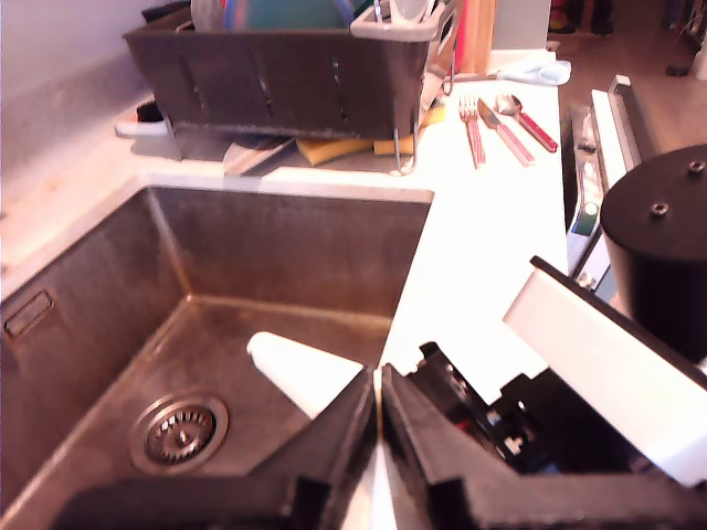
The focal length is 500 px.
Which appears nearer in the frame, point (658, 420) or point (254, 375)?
point (658, 420)

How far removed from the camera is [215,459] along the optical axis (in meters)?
0.56

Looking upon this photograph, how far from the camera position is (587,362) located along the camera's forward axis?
147mm

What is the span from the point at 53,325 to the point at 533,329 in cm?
56.6

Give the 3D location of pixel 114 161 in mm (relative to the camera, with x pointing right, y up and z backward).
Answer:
(-348, 156, -696)

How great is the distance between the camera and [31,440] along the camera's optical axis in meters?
0.54

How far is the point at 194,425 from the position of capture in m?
0.60

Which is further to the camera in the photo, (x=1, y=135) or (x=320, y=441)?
(x=1, y=135)

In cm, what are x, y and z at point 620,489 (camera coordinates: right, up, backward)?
(2.8, -2.4, -5.5)

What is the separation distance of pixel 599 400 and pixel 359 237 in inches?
19.46

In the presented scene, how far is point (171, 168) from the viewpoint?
2.184ft

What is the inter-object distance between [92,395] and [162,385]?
0.08 m

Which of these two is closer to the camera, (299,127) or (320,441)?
(320,441)

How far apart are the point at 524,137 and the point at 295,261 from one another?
0.34m

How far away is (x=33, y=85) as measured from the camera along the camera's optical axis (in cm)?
63.0

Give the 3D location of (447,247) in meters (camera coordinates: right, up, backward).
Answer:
(0.077, 0.025, -0.466)

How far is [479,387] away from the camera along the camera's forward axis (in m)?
0.34

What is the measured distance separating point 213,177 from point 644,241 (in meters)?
0.56

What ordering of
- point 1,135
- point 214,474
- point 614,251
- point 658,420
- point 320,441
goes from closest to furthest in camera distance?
point 320,441, point 658,420, point 614,251, point 214,474, point 1,135

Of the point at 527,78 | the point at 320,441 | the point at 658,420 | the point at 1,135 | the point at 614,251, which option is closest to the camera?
the point at 320,441

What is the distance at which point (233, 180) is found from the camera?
63.1 cm

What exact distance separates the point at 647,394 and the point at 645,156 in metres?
0.66

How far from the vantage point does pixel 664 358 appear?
13.4 centimetres
